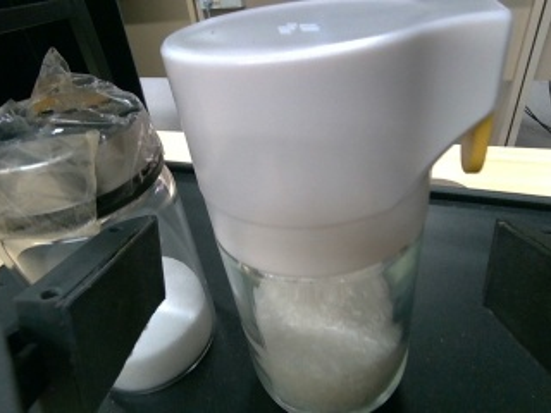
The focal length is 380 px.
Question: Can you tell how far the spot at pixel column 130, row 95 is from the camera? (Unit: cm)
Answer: The camera is 12.3cm from the spot at pixel column 130, row 95.

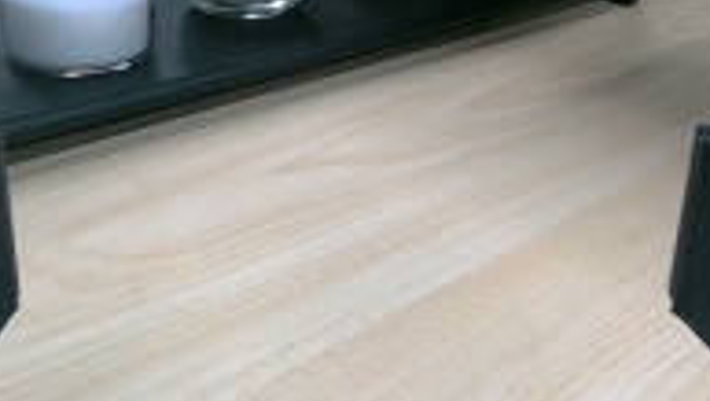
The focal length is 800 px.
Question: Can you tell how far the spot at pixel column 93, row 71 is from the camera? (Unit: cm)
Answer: The camera is 27.5cm from the spot at pixel column 93, row 71.

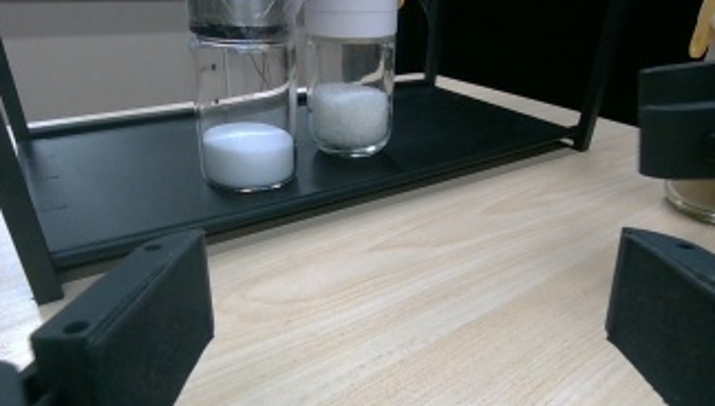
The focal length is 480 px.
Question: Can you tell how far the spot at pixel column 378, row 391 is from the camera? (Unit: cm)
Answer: The camera is 16.5cm from the spot at pixel column 378, row 391.

